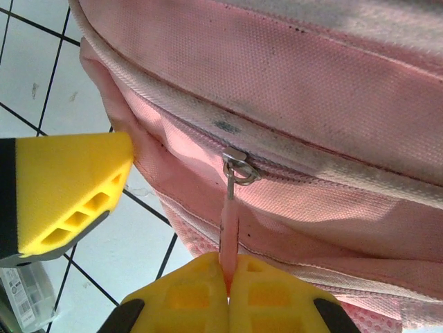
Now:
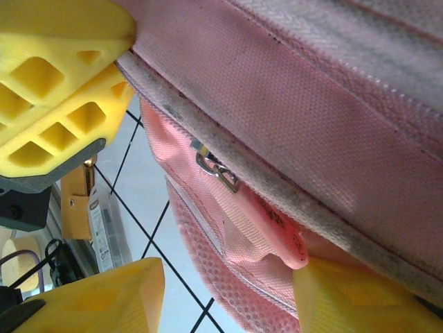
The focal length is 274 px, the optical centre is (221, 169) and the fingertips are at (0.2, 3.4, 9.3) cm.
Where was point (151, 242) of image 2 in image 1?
[72, 263]
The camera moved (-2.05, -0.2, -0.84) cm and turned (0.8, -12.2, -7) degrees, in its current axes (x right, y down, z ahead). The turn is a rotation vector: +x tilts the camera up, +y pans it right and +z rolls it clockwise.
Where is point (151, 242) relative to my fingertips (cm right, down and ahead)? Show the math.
In image 1: (72, 263)
Lens distortion: small
Without the rotation = (72, 263) rotated by (-0.8, 12.2, 7) degrees = (131, 245)
Parallax in x = 131 - 151 = -20 px
Pixels from centre = 131 - 221 = -90 px
Depth = (focal length * move right - pixels from centre * move ahead) / parallax = (274 * (-2.05) - (-90) * (-0.84)) / (-20) = (-561.7 - 75.6) / (-20) = -637.3 / (-20) = 31.9 cm
Right of the camera = (x - centre x) * depth / focal length = (151 - 221) * 31.9 / 274 = -8.1 cm
Down from the camera = (y - centre y) * depth / focal length = (242 - 169) * 31.9 / 274 = 8.5 cm
Offset = (right, down, depth) - fingertips = (-8.1, 8.5, 31.9) - (0.2, 3.4, 9.3) = (-8.3, 5.1, 22.6) cm
Is that point where the fingertips would close? no
